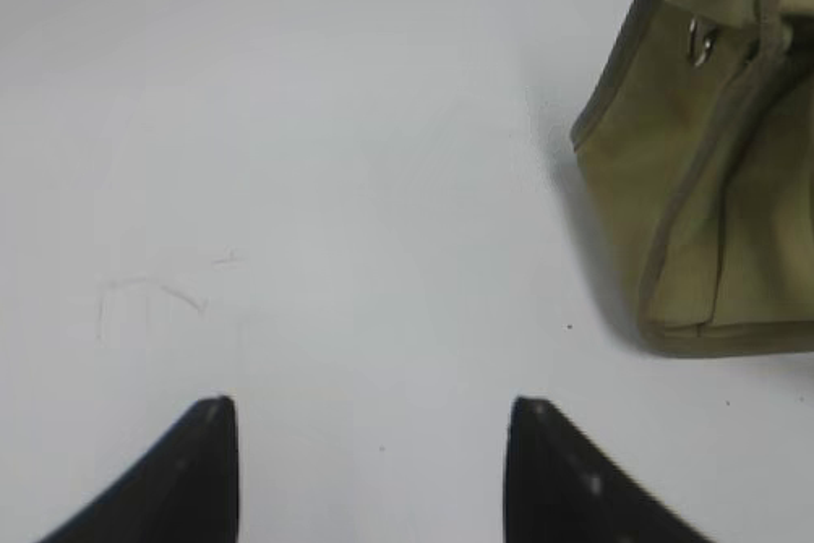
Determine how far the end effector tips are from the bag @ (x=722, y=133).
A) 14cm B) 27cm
B
